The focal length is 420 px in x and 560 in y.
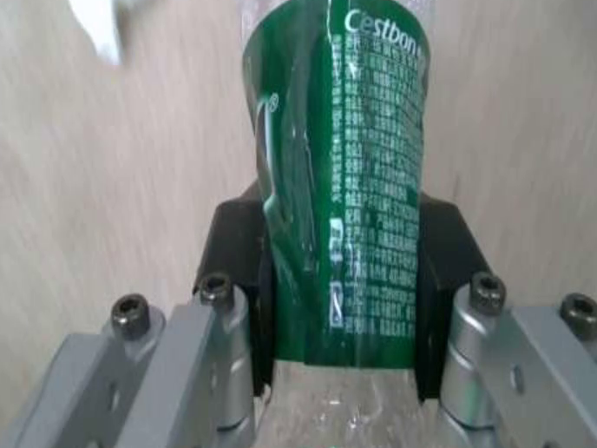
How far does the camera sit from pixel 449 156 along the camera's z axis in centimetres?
21.5

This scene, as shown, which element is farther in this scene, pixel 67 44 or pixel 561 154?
pixel 67 44

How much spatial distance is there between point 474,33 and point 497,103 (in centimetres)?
3.7

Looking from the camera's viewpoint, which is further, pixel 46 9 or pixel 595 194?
pixel 46 9

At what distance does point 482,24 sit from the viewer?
236 mm

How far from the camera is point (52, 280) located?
21.8 centimetres

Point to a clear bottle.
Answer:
[339, 177]

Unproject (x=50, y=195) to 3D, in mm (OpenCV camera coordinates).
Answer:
(-137, -12, 232)

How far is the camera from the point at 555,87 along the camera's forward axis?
8.65 inches

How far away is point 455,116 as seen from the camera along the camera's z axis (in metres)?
0.22

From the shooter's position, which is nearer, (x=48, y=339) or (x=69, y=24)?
(x=48, y=339)

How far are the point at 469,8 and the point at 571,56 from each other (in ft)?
0.18

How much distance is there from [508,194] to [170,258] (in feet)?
0.56

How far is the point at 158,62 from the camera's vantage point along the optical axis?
9.94 inches

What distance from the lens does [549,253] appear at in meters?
0.20

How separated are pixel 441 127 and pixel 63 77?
0.731 feet

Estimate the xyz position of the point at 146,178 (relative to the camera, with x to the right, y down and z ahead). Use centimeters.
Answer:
(-8.2, -1.9, 22.9)

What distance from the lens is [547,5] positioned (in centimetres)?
23.6
